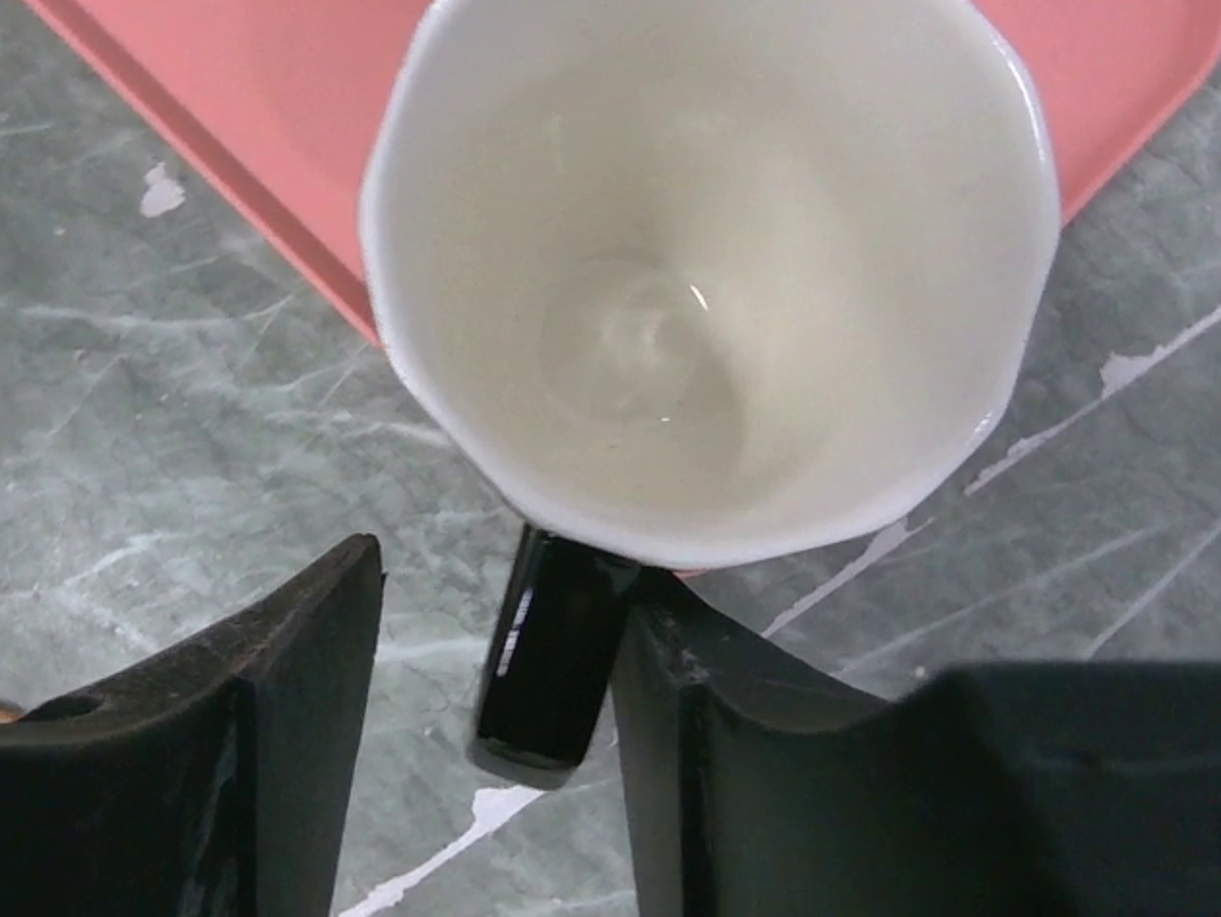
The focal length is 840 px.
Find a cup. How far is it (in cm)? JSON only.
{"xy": [712, 181], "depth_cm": 13.1}
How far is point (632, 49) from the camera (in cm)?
11.7
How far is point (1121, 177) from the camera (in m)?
0.22
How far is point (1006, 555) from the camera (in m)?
0.21
